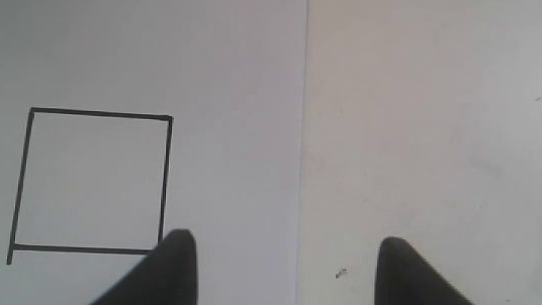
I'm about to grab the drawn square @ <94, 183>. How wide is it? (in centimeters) Something like 8.8 cm.
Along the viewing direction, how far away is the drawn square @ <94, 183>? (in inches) I'd estimate 11.9 in.
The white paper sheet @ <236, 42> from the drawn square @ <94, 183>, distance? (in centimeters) That's roughly 12.5 cm.
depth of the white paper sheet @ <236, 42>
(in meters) Roughly 0.328 m.
